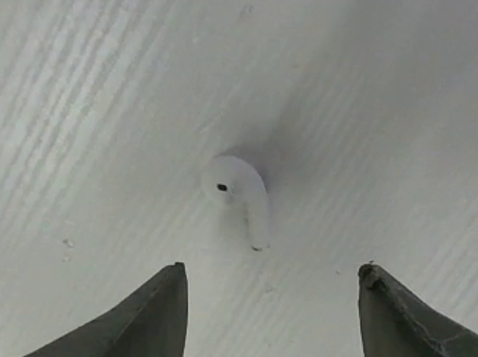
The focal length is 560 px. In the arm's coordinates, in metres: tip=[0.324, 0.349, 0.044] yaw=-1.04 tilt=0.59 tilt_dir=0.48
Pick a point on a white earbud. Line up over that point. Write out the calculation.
White earbud: at (233, 181)
Going straight down, the gripper lands at: (270, 236)
Gap right in the image ~ -0.011 m
Gap up in the image ~ 0.019 m
Image right, in the arm's axes = (cos(yaw), sin(yaw)) = (cos(-1.04), sin(-1.04)) = (0.506, -0.862)
Image up, in the arm's axes = (-sin(yaw), cos(yaw)) = (0.862, 0.506)
Move = gap right * image right + gap up * image up = -0.011 * (0.506, -0.862) + 0.019 * (0.862, 0.506) = (0.011, 0.019) m
Goal = tip + move = (0.324, 0.349) + (0.011, 0.019) = (0.335, 0.368) m
Length of the move = sqrt(0.011**2 + 0.019**2) = 0.022 m
Lined up before the move (within 0.02 m)? 0.022 >= 0.02, so no
